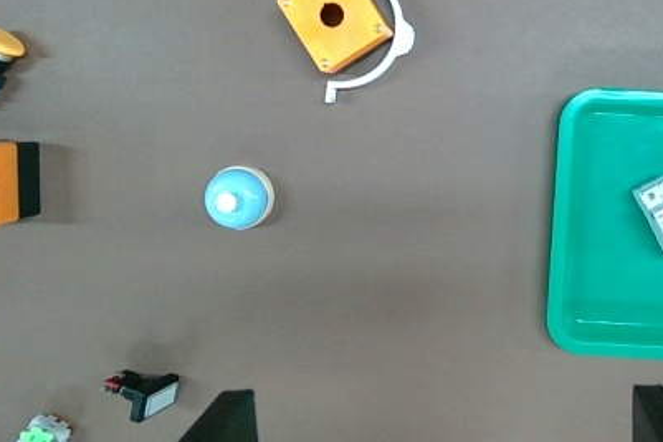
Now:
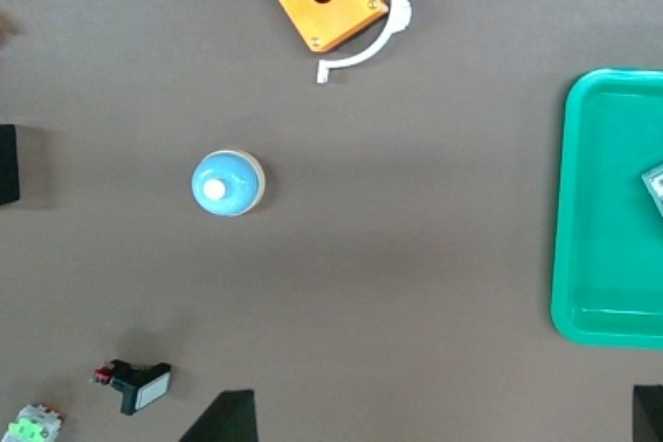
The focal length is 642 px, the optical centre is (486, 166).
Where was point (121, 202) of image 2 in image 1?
[136, 216]
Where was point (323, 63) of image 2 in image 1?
[331, 84]
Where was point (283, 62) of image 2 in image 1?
[294, 82]
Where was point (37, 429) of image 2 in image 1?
[47, 438]
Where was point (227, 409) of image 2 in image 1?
on the gripper
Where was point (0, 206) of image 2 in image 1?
[22, 218]
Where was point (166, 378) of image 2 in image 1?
[174, 387]
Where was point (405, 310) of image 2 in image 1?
[407, 321]
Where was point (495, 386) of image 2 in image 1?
[493, 396]
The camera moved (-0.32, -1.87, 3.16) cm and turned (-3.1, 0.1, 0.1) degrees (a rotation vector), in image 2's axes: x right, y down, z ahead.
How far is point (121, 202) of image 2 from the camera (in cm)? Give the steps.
In image 1: (136, 216)
Lens distortion: small
Corrected for the turn = (136, 216) rotated by (3.1, -0.1, -0.1) degrees = (136, 182)
Parallax in y = 182 − 202 = -20 px
Pixels from centre = 182 − 166 = 16 px
Depth = (focal length × move down − pixels from centre × move ahead) / parallax = (642 × (-1.87) − 16 × 3.16) / (-20) = (-1200.54 − 50.56) / (-20) = -1251.1 / (-20) = 62.6 cm
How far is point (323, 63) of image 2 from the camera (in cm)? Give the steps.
In image 1: (331, 84)
Lens distortion: small
Corrected for the turn = (331, 84) rotated by (3.1, -0.1, -0.1) degrees = (328, 49)
Parallax in y = 49 − 63 = -14 px
Pixels from centre = 49 − 166 = -117 px
Depth = (focal length × move down − pixels from centre × move ahead) / parallax = (642 × (-1.87) − (-117) × 3.16) / (-14) = (-1200.54 − (-369.72)) / (-14) = -830.82 / (-14) = 59.3 cm
